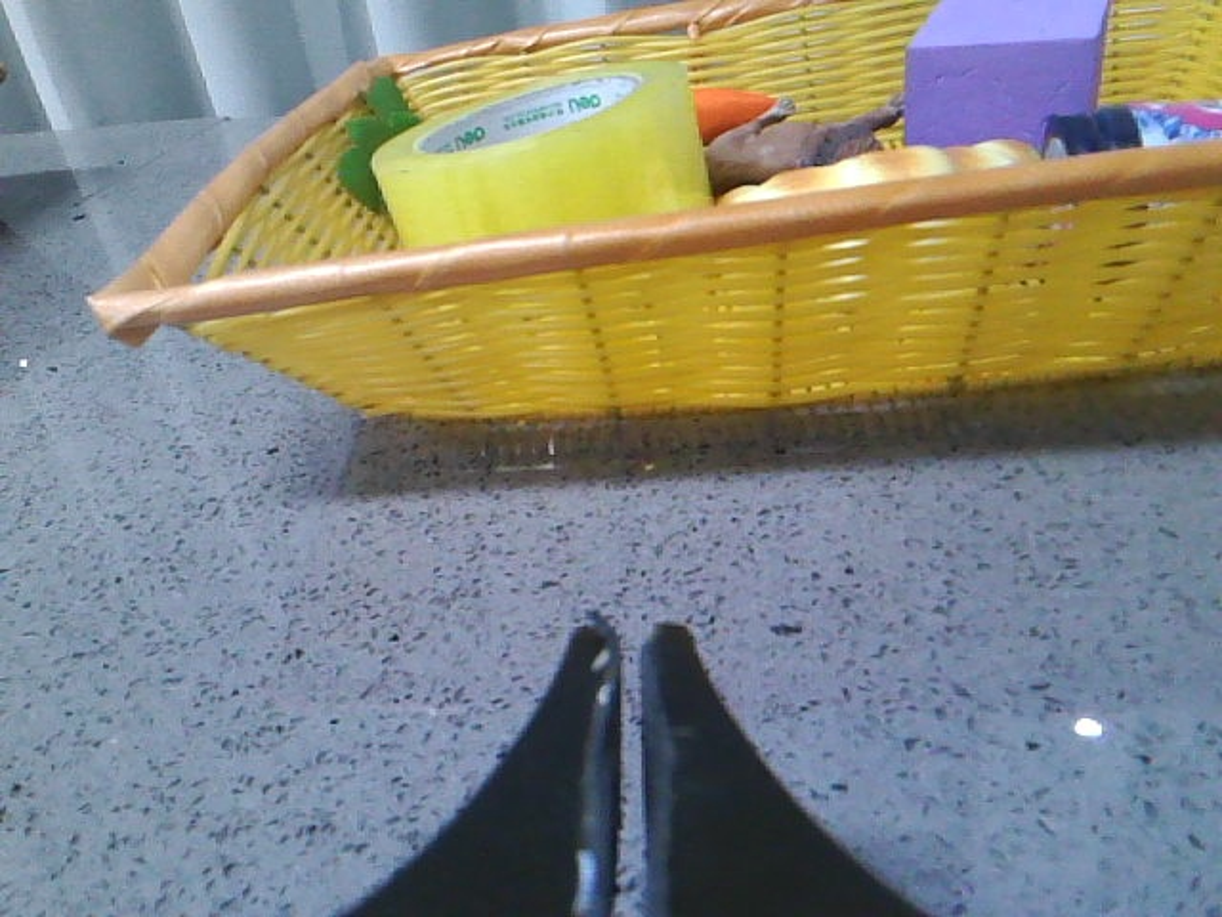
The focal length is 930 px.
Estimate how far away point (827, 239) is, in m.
0.20
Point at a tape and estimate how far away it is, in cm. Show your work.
Position in the image: (596, 144)
Edge pixels: (376, 177), (697, 130)
Size in pixels = √((697 − 376)² + (177 − 130)²) = 324 px
Physical size ≈ 10.7 cm
Distance = focal length × physical size / size in pixels = 930 × 10.7 / 324 = 30.7 cm
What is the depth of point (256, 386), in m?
0.31
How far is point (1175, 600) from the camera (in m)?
0.18
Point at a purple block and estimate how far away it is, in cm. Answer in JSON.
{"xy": [995, 65], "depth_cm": 32.3}
